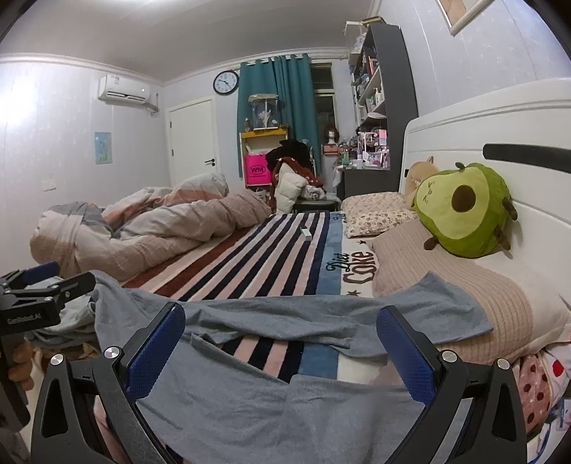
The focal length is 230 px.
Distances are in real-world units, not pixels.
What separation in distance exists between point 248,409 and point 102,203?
293.4cm

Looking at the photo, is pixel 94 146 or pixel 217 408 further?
pixel 94 146

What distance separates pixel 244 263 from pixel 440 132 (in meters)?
1.086

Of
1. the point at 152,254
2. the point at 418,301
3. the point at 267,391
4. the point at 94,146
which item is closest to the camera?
the point at 267,391

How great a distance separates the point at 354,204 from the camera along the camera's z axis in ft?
4.326

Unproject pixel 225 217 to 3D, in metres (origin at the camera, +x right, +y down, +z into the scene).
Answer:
(-0.286, -0.069, 1.062)

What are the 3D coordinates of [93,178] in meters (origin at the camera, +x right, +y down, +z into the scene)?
(-2.260, -0.664, 1.957)

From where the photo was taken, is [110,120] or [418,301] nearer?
[418,301]

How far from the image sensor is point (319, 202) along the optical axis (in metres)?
2.138

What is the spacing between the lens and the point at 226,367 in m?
0.346

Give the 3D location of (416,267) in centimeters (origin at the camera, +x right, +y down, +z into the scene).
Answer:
(33.8, 8.8, 51.8)

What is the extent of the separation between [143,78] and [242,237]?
3392mm

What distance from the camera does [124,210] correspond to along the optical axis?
820mm

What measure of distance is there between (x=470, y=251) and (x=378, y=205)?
2.565 feet

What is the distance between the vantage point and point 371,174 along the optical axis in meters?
1.500

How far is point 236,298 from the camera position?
599 mm

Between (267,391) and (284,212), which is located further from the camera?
(284,212)

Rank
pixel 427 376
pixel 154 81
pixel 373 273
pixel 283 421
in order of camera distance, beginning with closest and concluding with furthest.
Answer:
pixel 427 376 → pixel 283 421 → pixel 373 273 → pixel 154 81

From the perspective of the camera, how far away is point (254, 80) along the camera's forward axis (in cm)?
274.3

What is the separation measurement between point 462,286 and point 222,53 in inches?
143.85

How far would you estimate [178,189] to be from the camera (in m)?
1.006

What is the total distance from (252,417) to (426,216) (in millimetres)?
723

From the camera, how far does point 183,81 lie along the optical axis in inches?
115.84
